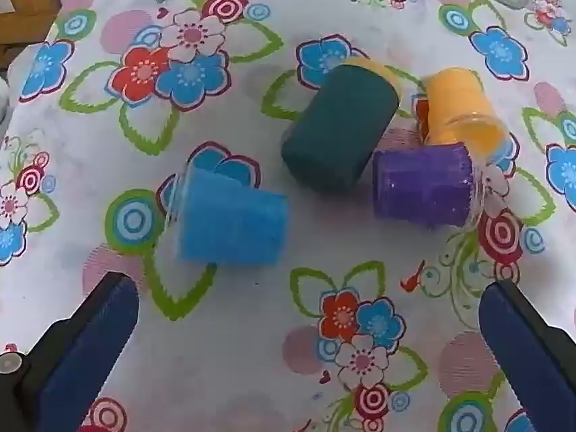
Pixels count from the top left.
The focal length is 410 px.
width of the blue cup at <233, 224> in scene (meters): 0.077
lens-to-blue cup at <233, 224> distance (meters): 0.264
